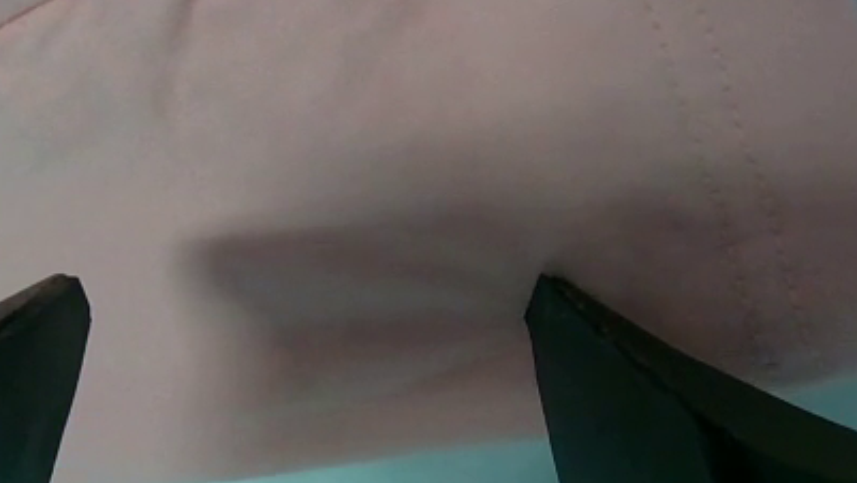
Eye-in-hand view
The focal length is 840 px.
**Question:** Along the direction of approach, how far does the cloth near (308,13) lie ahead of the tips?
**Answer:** Approx. 4.0 cm

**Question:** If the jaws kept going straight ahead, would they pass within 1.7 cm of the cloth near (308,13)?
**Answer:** No

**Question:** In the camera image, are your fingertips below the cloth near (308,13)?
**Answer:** Yes

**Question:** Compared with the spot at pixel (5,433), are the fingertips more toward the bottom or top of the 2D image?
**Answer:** Top

